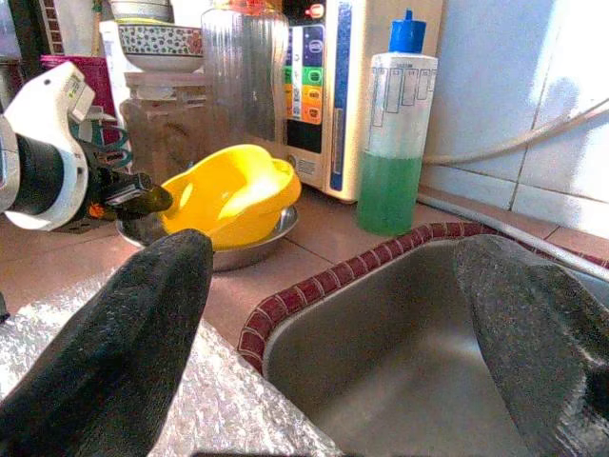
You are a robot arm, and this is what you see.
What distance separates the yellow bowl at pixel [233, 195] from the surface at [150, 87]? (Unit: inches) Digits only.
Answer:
6.9
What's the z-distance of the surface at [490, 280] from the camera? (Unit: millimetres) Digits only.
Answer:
85
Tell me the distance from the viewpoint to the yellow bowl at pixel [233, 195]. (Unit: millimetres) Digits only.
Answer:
374
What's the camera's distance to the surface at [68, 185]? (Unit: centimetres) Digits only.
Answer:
23.5
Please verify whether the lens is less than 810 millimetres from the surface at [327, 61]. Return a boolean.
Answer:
true
